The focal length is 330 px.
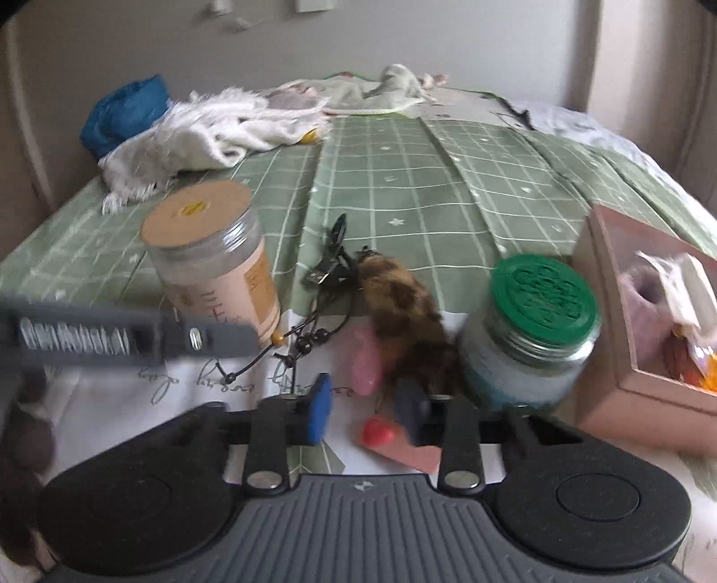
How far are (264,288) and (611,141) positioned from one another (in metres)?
1.014

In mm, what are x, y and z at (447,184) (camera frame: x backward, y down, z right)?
(-375, -140, 102)

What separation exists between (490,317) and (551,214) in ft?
0.902

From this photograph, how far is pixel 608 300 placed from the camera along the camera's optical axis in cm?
17.6

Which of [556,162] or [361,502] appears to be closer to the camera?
[361,502]

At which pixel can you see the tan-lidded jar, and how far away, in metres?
[211,265], 0.165 metres

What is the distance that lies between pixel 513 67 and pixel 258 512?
1491 millimetres

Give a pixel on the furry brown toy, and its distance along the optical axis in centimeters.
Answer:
(403,314), 20.4 centimeters

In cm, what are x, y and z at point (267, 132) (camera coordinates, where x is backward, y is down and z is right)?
(-43.8, -24.9, -14.0)

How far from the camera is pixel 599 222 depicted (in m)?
0.223

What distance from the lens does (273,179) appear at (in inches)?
15.47

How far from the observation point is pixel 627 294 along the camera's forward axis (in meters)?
0.188

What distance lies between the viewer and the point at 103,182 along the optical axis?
44.3 centimetres

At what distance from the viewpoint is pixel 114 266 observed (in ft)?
0.935

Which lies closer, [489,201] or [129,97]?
[489,201]

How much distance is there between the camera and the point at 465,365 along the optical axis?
18.0 centimetres

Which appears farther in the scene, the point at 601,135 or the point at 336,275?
the point at 601,135

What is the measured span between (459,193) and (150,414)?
36.5cm

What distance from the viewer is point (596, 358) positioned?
17.0 cm
